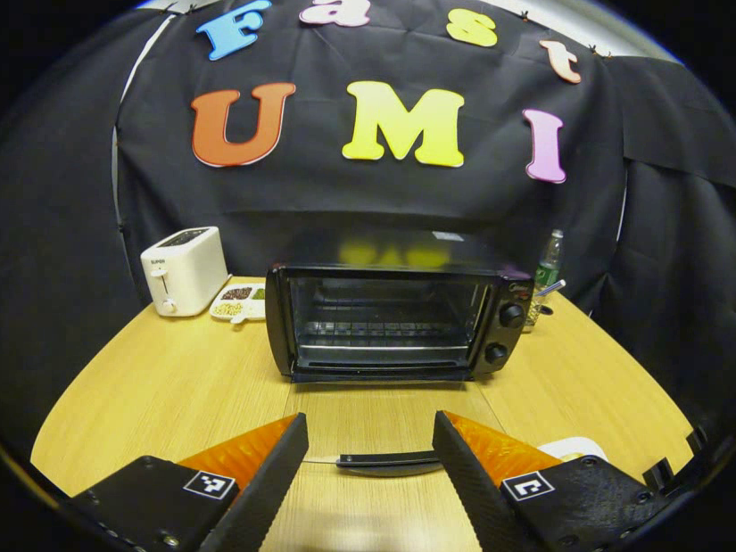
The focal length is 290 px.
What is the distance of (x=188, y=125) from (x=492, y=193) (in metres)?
0.88

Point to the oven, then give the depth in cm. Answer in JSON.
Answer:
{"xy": [389, 323], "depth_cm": 41.8}

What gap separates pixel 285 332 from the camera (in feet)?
1.07

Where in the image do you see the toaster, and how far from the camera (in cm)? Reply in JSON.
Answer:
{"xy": [184, 271], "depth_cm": 45.1}

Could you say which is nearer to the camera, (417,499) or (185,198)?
(417,499)

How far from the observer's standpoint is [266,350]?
423mm

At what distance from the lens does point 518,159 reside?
674 mm

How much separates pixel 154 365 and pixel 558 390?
0.64 metres

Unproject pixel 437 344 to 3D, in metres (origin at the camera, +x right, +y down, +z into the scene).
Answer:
(0.097, 0.108, 0.377)

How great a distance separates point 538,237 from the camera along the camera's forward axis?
75.2cm

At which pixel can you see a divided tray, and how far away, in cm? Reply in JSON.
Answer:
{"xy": [238, 301], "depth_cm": 53.0}

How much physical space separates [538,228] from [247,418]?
88.6 cm

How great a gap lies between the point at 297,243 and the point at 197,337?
27.1 centimetres

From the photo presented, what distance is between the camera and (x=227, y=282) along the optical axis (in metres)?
0.66

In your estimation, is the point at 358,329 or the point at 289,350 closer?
the point at 289,350

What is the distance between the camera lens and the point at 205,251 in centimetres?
52.9

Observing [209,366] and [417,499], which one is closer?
[417,499]

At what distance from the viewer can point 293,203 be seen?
69.0 cm

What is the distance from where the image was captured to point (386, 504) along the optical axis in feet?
0.62

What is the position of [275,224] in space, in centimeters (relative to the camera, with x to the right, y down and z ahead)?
(-24.0, -15.5, 70.1)
